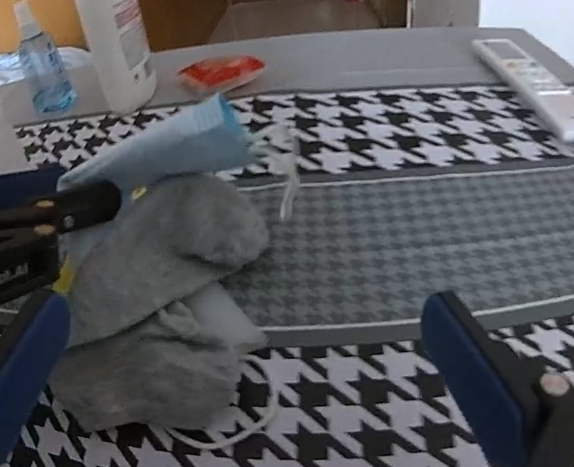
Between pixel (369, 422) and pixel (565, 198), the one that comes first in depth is pixel (369, 422).
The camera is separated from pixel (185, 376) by 15.2 centimeters.
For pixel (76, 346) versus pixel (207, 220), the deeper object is pixel (207, 220).
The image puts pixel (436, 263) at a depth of 21.0 centimeters.
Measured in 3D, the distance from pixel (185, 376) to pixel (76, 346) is 4.5 centimeters.
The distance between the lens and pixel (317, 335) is 18.8 centimeters.
